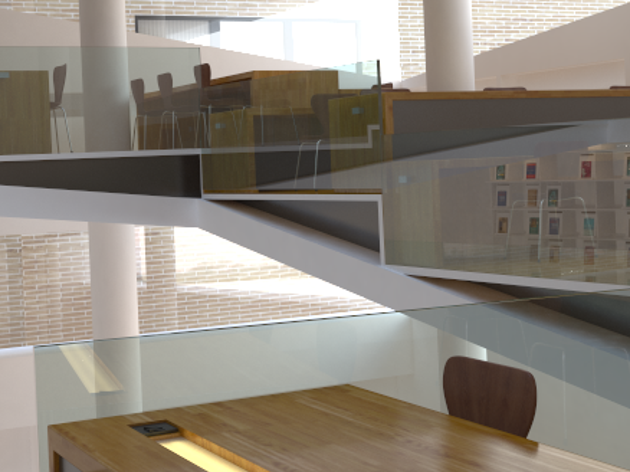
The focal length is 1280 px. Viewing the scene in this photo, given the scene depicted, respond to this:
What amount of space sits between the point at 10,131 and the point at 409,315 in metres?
6.34

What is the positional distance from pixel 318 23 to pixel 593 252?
32.1 ft

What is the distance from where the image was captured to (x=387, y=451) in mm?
2520

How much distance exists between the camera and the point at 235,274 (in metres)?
15.0

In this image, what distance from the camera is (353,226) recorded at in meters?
8.34

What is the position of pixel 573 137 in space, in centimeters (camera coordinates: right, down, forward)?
(124, -47, 602)

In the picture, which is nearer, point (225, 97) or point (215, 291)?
point (225, 97)

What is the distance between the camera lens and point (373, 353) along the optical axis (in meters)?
3.36

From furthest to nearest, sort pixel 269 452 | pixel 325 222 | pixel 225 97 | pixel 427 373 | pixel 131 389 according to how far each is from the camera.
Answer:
pixel 225 97
pixel 325 222
pixel 427 373
pixel 131 389
pixel 269 452

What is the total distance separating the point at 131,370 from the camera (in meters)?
3.14

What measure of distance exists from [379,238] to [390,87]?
11.8ft

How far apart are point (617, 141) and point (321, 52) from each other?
9824 millimetres

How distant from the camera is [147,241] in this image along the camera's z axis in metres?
14.5

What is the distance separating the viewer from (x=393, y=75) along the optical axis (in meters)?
15.7

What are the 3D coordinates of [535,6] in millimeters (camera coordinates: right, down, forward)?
(2288, -2379, 13002)

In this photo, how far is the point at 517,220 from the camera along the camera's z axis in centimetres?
645

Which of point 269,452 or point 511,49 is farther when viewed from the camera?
point 511,49

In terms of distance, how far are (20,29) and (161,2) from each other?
168 cm

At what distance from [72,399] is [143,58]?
22.1 feet

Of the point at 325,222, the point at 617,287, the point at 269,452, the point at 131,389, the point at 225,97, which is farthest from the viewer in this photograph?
the point at 225,97

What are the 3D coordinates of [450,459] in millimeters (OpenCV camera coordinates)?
(257, 420, 2417)

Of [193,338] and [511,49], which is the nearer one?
[193,338]

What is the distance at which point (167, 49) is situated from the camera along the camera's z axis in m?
9.63
